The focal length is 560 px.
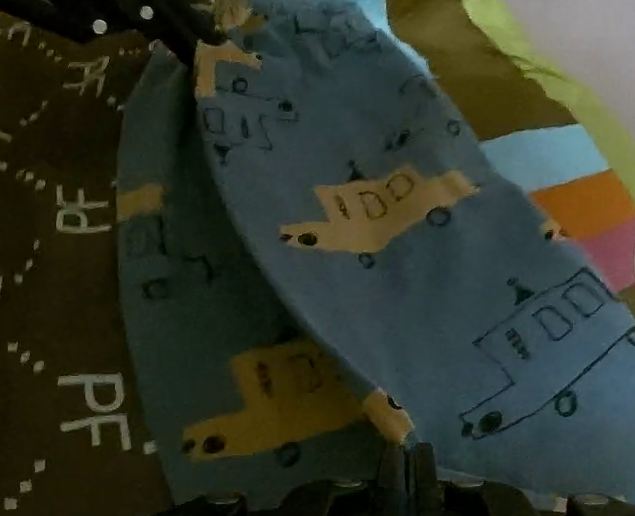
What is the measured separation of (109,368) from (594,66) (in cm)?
43.1

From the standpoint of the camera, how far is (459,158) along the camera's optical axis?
0.233 metres

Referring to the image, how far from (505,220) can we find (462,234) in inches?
0.69

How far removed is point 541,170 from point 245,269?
0.191 metres

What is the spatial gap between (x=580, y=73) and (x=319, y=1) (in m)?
0.249

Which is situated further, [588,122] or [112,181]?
[588,122]

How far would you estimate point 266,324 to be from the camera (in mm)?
213

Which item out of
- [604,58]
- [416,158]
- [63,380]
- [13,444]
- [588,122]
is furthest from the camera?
[604,58]

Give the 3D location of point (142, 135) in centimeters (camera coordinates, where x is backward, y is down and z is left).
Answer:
(-26.2, -6.0, 8.6)

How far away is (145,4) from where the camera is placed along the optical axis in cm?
23.9

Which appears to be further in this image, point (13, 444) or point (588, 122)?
point (588, 122)

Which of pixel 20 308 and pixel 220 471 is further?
pixel 20 308

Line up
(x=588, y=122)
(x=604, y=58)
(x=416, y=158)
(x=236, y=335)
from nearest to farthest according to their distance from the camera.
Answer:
(x=236, y=335) → (x=416, y=158) → (x=588, y=122) → (x=604, y=58)

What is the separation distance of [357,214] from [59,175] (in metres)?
0.141

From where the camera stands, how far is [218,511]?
0.082 meters

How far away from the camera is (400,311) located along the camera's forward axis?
20.6cm

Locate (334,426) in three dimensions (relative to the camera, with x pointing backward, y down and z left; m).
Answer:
(-0.189, 0.057, -0.005)

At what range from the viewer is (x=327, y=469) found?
0.178 m

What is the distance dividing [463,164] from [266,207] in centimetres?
8.4

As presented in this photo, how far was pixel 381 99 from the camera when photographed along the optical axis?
265 millimetres

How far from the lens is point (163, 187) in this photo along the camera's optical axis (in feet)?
0.795

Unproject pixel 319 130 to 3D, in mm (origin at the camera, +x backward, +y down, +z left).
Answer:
(-262, -60, 0)

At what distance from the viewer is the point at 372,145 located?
0.250m
